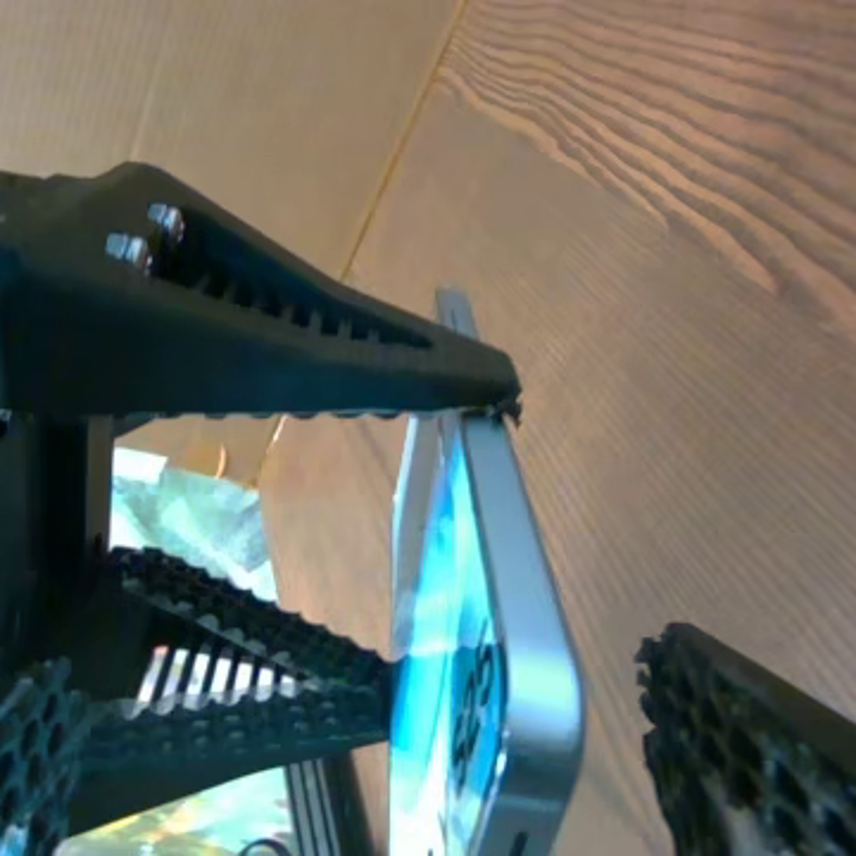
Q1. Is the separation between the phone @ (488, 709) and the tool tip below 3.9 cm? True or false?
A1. true

